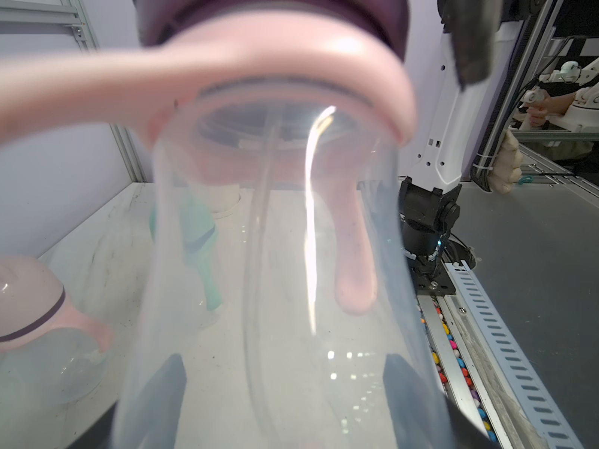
The depth of the spot at (x=456, y=133) is 330 mm.
By my estimate, the spot at (x=435, y=293) is 434 mm from the camera.
From where the picture was taken, the spot at (x=11, y=47) is about 443 mm away.
The spot at (x=429, y=277) is at a depth of 449 mm.
The spot at (x=477, y=321) lies at roughly 400 mm from the camera.
The spot at (x=456, y=133) and the spot at (x=435, y=293) are 240 mm apart.
The estimated depth of the spot at (x=492, y=332) from the camera is 386 mm.
The spot at (x=429, y=277) and the spot at (x=492, y=332) are 105 mm apart.
